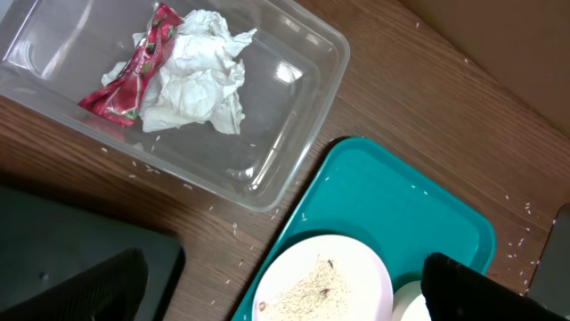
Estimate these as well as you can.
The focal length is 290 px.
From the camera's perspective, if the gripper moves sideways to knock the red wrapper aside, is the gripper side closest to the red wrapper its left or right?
Left.

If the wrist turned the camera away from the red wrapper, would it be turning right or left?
Right.

